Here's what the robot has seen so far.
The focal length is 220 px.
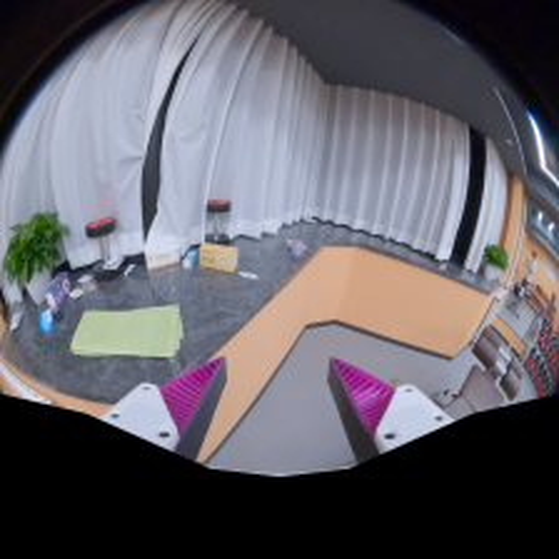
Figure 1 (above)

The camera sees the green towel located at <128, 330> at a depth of 0.54 metres.
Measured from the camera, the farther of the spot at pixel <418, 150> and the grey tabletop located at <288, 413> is the spot at pixel <418, 150>.
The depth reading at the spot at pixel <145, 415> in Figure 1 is 0.07 metres.
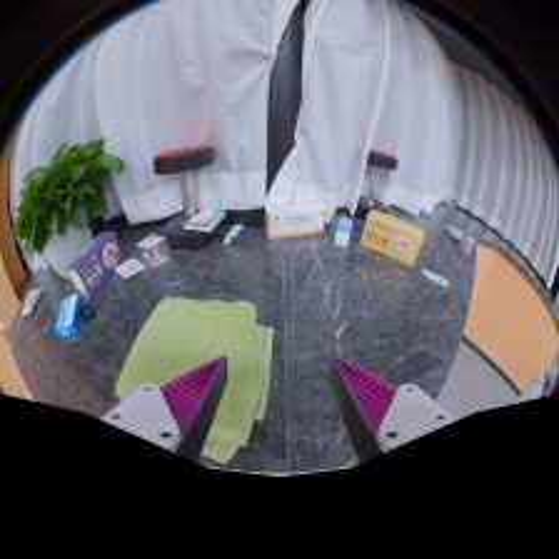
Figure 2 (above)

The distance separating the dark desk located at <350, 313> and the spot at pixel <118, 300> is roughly 0.50 metres.
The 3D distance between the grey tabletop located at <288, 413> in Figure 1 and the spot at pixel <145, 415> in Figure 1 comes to 1.41 metres.
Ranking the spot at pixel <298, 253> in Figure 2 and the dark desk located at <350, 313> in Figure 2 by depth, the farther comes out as the spot at pixel <298, 253> in Figure 2.
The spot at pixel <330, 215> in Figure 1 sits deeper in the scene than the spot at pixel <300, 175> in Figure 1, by 0.40 metres.
